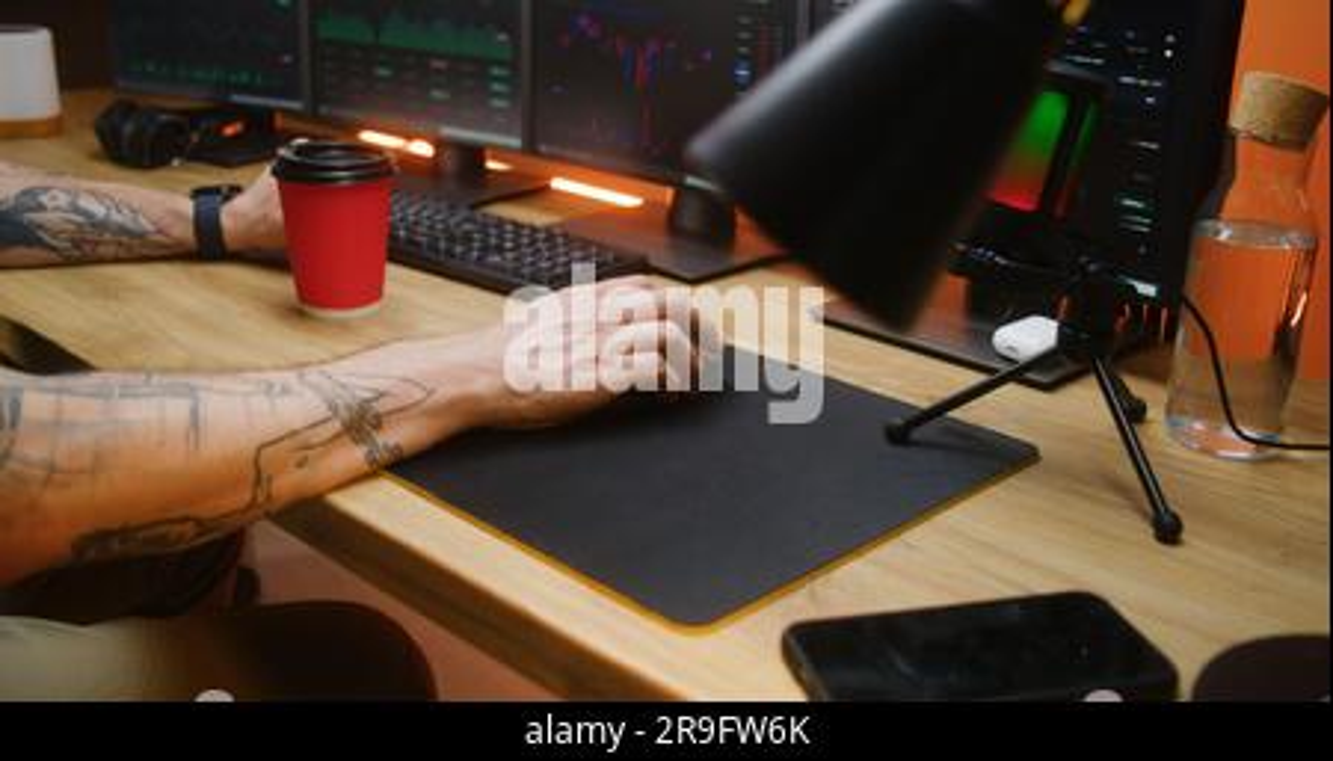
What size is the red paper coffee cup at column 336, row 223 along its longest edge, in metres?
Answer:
~0.105 metres.
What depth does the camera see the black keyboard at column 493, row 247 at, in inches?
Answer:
~53.8 inches.
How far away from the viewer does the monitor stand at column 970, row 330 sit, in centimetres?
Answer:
~125.9 centimetres.
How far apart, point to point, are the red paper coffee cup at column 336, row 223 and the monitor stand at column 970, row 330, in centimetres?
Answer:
~39.4 centimetres.
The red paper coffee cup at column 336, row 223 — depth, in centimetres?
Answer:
~122.6 centimetres.
